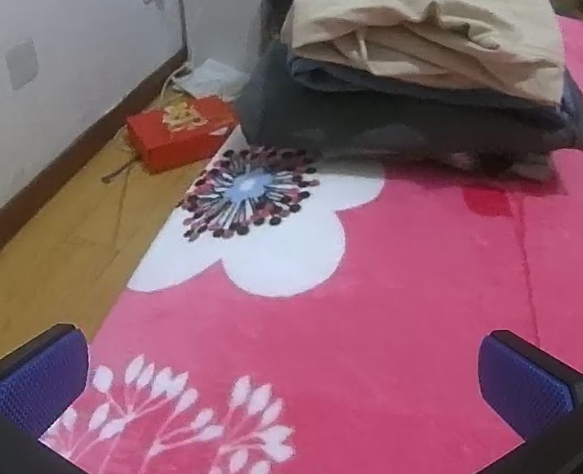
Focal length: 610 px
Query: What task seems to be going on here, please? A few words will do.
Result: Folding and stacking clothes
Query: Is the spot at pixel (576, 201) out past 30 inches from the camera?
Result: no
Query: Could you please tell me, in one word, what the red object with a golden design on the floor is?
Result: Box
Query: How far away from the viewer does the red box at pixel (181, 133) sit?
Result: Maybe 54.6 inches.
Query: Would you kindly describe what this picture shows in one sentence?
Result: A gripper's two blue-padded fingers are held over a bed with a pink floral cover, with a stack of folded fabric on it and a red box on the wooden floor beside it.
